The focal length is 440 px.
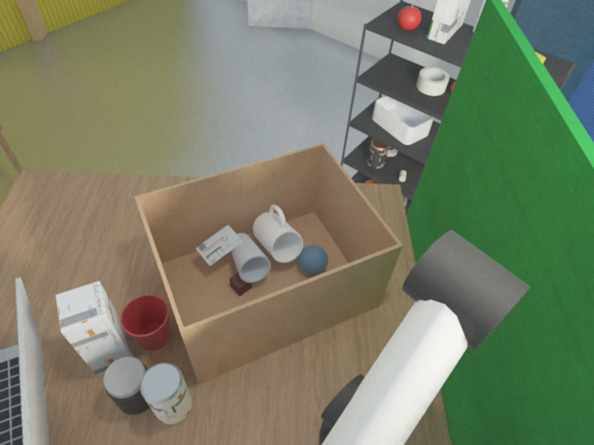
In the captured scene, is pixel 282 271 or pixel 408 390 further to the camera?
pixel 282 271

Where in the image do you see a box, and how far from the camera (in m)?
(93, 326), 0.704 m

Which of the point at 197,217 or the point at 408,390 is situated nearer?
the point at 408,390

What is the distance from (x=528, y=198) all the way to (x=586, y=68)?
172.3 centimetres

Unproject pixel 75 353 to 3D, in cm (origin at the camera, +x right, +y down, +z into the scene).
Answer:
(-42.8, 25.3, 85.1)

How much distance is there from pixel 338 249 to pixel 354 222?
5.48 inches

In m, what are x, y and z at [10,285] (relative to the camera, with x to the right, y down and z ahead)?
(-0.610, 0.135, 0.937)

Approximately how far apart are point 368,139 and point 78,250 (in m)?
1.341

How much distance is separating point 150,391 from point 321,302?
31.8cm

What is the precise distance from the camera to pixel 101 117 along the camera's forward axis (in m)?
2.623

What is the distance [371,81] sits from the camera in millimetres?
1568

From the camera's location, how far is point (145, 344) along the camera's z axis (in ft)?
2.707

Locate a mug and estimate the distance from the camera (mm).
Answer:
[272, 230], 940 mm

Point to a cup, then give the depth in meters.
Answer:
[252,266], 0.958 meters

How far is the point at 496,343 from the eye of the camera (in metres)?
0.738

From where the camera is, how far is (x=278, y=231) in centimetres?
92.7

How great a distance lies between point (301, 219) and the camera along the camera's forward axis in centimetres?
109.0

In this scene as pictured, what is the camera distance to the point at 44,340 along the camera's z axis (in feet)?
2.835

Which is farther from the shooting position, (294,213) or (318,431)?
(294,213)

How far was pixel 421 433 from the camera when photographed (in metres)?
0.788
